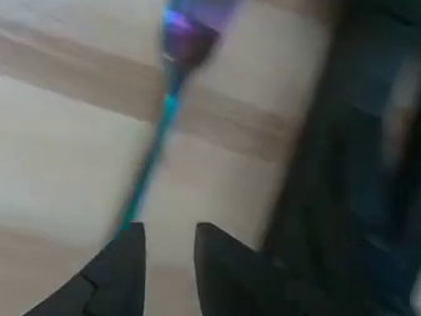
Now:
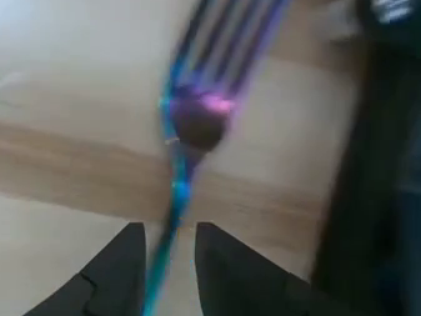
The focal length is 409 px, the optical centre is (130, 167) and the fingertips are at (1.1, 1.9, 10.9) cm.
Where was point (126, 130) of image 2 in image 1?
[134, 45]
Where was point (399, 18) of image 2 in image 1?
out of view
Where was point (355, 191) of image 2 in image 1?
[319, 115]
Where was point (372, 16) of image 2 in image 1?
out of view
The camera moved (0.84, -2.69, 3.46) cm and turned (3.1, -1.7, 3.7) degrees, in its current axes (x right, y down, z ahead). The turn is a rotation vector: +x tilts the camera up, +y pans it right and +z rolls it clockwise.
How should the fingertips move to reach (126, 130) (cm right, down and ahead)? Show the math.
Same point in image 1: (134, 45)
Lens distortion: small
Corrected for the turn = (134, 45) rotated by (-3.1, 1.7, -3.7) degrees = (139, 68)
Parallax in y = 68 - 130 = -62 px
Pixels from centre = 68 - 167 = -99 px
Depth = (focal length · move down - pixels from centre · move ahead) / parallax = (409 · (-2.69) - (-99) · 3.46) / (-62) = (-1100.21 - (-342.54)) / (-62) = -757.67 / (-62) = 12.2 cm
Right of the camera = (x - centre x) · depth / focal length = (126 - 130) · 12.2 / 409 = -0.1 cm
Down from the camera = (y - centre y) · depth / focal length = (130 - 167) · 12.2 / 409 = -1.1 cm
Offset = (right, down, depth) - fingertips = (-0.1, -1.1, 12.2) - (1.1, 1.9, 10.9) = (-1.2, -3.0, 1.3) cm
Is that point where the fingertips would close? no
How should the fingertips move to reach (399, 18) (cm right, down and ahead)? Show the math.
Same point in image 1: out of view, so can't triangulate
Depth by eye ≈ 12.0 cm
Right of the camera = (x - centre x) · depth / focal length = (399 - 130) · 12.0 / 409 = 7.9 cm
Down from the camera = (y - centre y) · depth / focal length = (18 - 167) · 12.0 / 409 = -4.4 cm
Offset = (right, down, depth) - fingertips = (7.9, -4.4, 12.0) - (1.1, 1.9, 10.9) = (6.8, -6.3, 1.1) cm
Is that point where the fingertips would close? no
